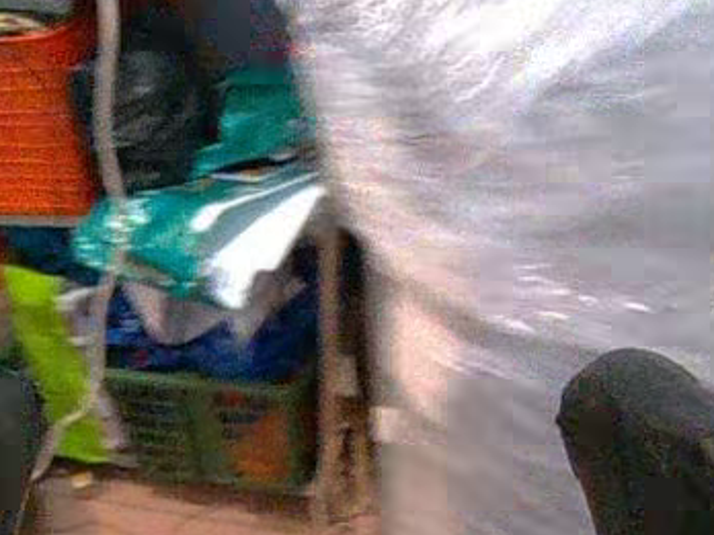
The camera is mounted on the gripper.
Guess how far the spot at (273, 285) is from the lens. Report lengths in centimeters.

86.4

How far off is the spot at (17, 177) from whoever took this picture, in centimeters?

89.0

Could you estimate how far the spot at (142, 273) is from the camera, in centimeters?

84.9

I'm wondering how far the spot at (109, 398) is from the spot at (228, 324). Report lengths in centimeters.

18.8

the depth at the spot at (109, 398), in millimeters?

1030

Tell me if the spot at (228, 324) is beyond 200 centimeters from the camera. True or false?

False

